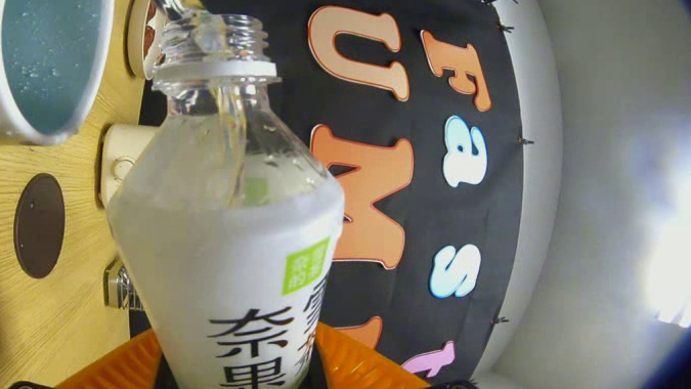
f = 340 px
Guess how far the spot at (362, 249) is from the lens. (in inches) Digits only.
32.4
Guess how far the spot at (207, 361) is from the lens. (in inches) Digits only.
3.2
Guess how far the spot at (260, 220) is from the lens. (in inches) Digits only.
2.7
